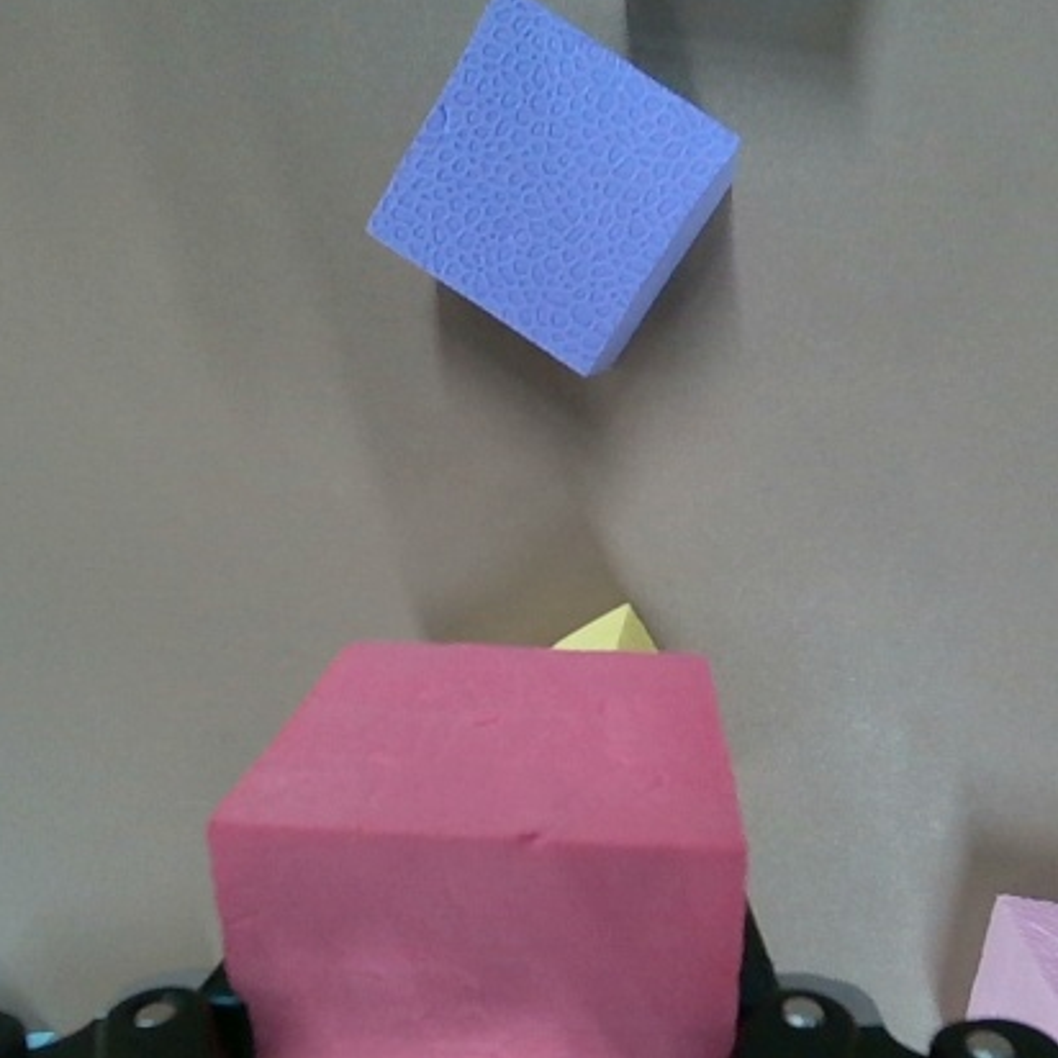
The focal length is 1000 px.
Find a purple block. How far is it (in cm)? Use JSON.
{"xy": [558, 181], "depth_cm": 21.5}
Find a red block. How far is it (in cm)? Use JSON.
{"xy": [478, 861], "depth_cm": 10.9}
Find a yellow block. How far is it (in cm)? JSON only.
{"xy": [627, 630], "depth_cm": 28.3}
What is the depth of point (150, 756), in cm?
33.0
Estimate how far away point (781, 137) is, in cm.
26.3
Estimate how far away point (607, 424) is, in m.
0.287
